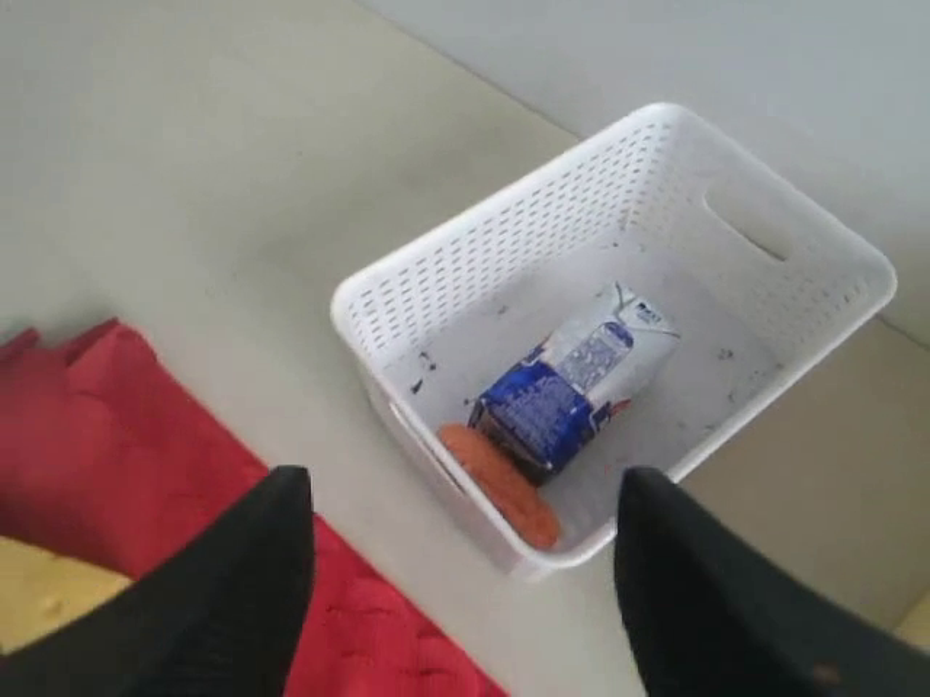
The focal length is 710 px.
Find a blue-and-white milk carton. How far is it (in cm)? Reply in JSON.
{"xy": [565, 394], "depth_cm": 31.8}
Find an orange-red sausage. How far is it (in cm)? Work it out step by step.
Position in the image: (499, 487)
Edges: (451, 424), (555, 543)
Apparent size = √((555 − 451)² + (543 − 424)²) = 158 px
Physical size ≈ 7.2 cm
Distance from the camera = focal length × physical size / apparent size = 710 × 7.2 / 158 = 32.4 cm
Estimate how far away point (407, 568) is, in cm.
32.7
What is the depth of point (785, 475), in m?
0.358
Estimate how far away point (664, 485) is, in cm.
10.8
